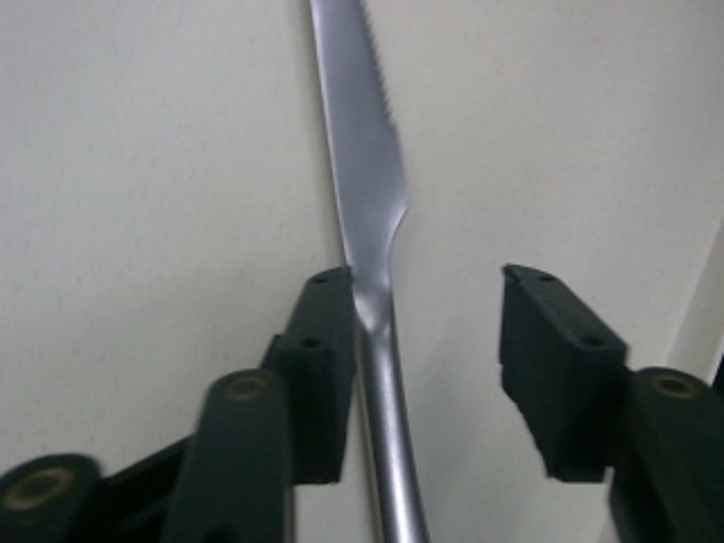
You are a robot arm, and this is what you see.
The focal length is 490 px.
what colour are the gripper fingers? black
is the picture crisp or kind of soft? it's a bit soft and grainy, with the nearest parts blurry.
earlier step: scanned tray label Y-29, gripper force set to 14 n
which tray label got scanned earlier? y-29
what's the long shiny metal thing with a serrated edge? a table knife
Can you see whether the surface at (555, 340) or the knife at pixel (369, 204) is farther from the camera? knife at pixel (369, 204)
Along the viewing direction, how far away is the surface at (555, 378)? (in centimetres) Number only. 7.7
